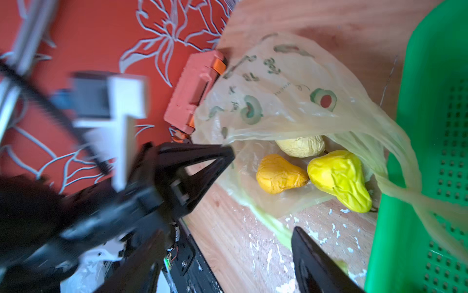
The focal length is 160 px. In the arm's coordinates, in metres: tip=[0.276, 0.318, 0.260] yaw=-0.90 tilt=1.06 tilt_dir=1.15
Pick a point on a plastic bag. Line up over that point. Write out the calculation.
Plastic bag: at (288, 93)
Going straight down, the gripper lands at: (324, 227)
Offset right in the image ≈ 0.019 m (measured in the arm's xy plane; from this camera angle, the point appears left of the landing spot)
Offset up in the image ≈ 0.151 m
Image right, in the arm's axes = (cos(yaw), sin(yaw)) = (cos(-0.90), sin(-0.90)) = (0.622, -0.783)
Image up, in the arm's axes = (-sin(yaw), cos(yaw)) = (0.783, 0.622)
Move = offset right * image right + offset up * image up = 0.019 * (0.622, -0.783) + 0.151 * (0.783, 0.622) = (0.130, 0.079) m
Goal = tip + move = (0.276, 0.318) + (0.130, 0.079) = (0.406, 0.397) m
Distance to move = sqrt(0.130^2 + 0.079^2) = 0.152 m
Already lined up (within 0.02 m)? 0.152 >= 0.02, so no
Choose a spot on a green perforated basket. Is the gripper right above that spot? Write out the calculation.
Green perforated basket: at (410, 265)
Going straight down, the gripper lands at: (324, 227)
Offset right in the image ≈ 0.087 m
Offset up in the image ≈ -0.036 m
Image right, in the arm's axes = (cos(yaw), sin(yaw)) = (cos(-0.90), sin(-0.90)) = (0.622, -0.783)
Image up, in the arm's axes = (-sin(yaw), cos(yaw)) = (0.783, 0.622)
Move = offset right * image right + offset up * image up = 0.087 * (0.622, -0.783) + (-0.036) * (0.783, 0.622) = (0.026, -0.091) m
Goal = tip + move = (0.276, 0.318) + (0.026, -0.091) = (0.302, 0.227) m
Distance to move = sqrt(0.026^2 + (-0.091)^2) = 0.095 m
Lined up (within 0.02 m)? 0.095 >= 0.02, so no
